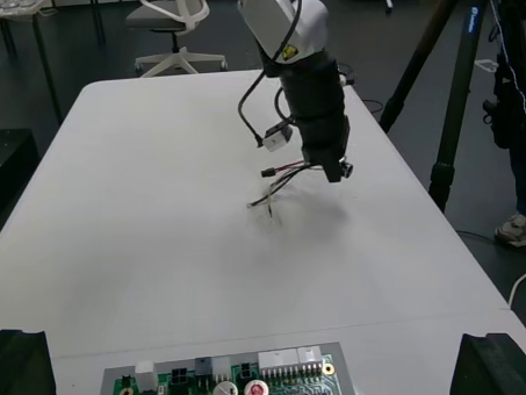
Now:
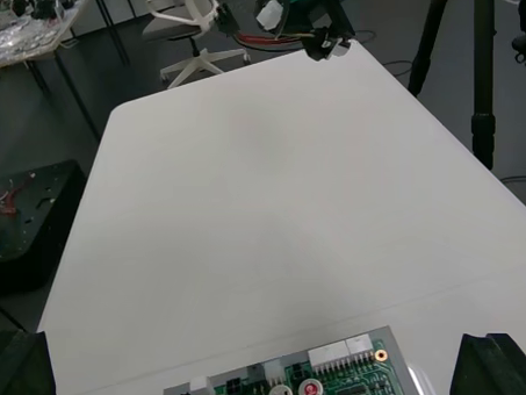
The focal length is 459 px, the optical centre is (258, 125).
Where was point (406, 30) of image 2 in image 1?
[382, 73]
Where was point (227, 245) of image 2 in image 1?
[181, 241]
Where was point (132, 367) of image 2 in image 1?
[63, 346]
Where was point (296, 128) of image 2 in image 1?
hidden
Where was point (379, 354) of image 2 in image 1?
[326, 368]
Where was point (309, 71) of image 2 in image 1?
hidden
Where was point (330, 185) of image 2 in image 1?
[292, 202]
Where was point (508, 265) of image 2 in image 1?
[449, 308]
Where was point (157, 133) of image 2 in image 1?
[127, 117]
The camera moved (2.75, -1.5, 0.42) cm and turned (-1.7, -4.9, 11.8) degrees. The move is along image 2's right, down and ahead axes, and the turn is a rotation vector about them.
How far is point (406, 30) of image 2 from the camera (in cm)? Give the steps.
Same point in image 1: (382, 73)
Lens distortion: small
With the camera's turn undone = (382, 73) rotated by (1.7, 4.9, -11.8) degrees = (410, 29)
Shift in x = 410 - 406 = 4 px, too small to triangulate
Estimated depth ≈ 303.0 cm
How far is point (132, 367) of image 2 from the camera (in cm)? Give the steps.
Same point in image 1: (63, 346)
Lens distortion: small
With the camera's turn undone = (63, 346) rotated by (1.7, 4.9, -11.8) degrees = (155, 353)
Shift in x = 155 - 132 = 23 px
Pixels from centre = 155 - 258 = -103 px
Depth = (focal length × move right - pixels from centre × move ahead) / shift = (459 × 2.75 - (-103) × 0.42) / 23 = (1262.25 - (-43.26)) / 23 = 1305.51 / 23 = 56.8 cm
